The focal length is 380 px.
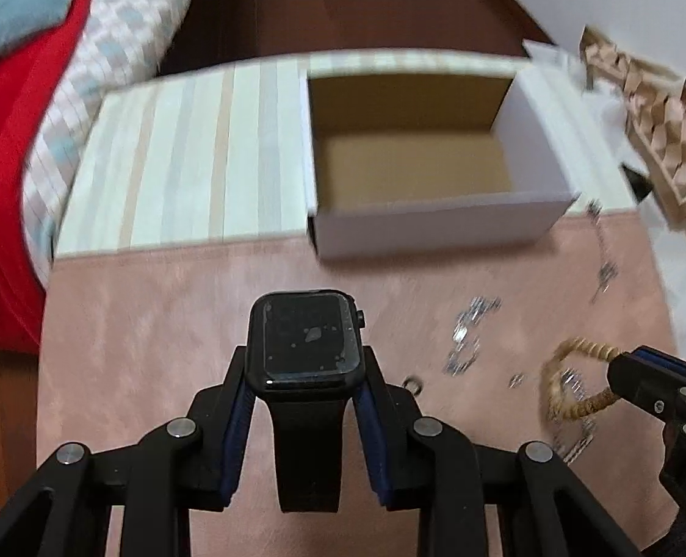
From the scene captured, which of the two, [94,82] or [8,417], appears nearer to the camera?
[94,82]

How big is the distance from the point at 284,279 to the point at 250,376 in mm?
173

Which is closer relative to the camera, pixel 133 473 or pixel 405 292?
pixel 133 473

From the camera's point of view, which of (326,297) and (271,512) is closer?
(326,297)

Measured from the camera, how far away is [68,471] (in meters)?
0.051

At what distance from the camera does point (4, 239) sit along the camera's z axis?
24.4 centimetres

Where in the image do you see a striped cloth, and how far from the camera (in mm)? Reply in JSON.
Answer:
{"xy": [190, 162], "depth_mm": 301}

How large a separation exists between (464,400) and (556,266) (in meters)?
0.135

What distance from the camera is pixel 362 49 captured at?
0.995m

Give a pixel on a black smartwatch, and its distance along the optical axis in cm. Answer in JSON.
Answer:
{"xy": [307, 342], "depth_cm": 10.3}

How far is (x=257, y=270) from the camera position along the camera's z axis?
0.269 m

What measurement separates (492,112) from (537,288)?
0.521 feet

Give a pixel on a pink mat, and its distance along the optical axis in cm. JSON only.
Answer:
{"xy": [153, 333], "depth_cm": 25.1}

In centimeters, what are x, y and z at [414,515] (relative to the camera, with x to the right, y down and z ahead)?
(5.2, 16.0, 21.3)

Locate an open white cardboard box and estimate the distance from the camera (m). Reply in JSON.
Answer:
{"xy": [428, 223], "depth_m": 0.238}

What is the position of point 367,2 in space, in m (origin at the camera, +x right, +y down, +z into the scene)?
(0.118, -1.005, 1.101)

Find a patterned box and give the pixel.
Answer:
(666, 125)

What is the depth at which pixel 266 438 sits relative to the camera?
0.230 m

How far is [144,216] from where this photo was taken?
28.2 cm

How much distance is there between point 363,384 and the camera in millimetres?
101

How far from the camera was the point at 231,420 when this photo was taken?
3.16 inches

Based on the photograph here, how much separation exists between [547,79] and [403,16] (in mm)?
985
